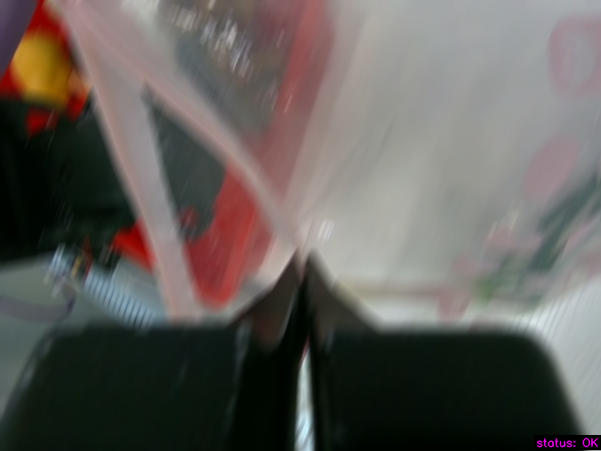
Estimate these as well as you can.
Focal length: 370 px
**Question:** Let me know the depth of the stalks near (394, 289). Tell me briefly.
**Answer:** Maybe 37 centimetres.

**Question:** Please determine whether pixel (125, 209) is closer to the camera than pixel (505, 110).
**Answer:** yes

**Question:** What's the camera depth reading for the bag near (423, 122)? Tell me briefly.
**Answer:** The bag near (423, 122) sits about 33 centimetres away.

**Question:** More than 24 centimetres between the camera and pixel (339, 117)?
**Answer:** yes

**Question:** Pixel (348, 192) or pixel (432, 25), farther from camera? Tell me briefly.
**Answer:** I'd go with pixel (348, 192).

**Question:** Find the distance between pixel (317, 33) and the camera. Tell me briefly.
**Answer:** Maybe 33 centimetres.

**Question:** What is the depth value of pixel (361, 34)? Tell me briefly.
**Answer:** Estimated at 33 centimetres.

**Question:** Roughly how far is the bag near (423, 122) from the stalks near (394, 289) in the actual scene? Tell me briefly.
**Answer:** Around 17 centimetres, point to point.

